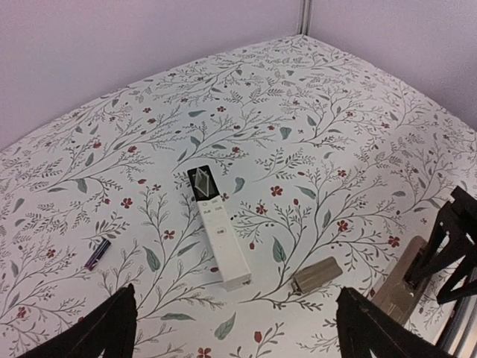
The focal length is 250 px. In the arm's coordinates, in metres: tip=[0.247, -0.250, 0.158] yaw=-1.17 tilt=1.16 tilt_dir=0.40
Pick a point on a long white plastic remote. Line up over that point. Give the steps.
Long white plastic remote: at (232, 265)
Going straight down, the gripper lands at: (234, 336)
Error right in the image: about -0.002 m
Error up in the image: about 0.067 m
Image right, in the arm's axes = (cos(yaw), sin(yaw)) = (cos(-1.17), sin(-1.17)) = (0.390, -0.921)
Image up, in the arm's axes = (-sin(yaw), cos(yaw)) = (0.921, 0.390)
Move = error right * image right + error up * image up = -0.002 * (0.390, -0.921) + 0.067 * (0.921, 0.390) = (0.061, 0.028) m
New position = tip + move = (0.247, -0.250) + (0.061, 0.028) = (0.308, -0.222) m
Length of the move = sqrt(0.061^2 + 0.028^2) = 0.067 m
Lined up already (within 0.02 m)? 0.067 >= 0.02, so no
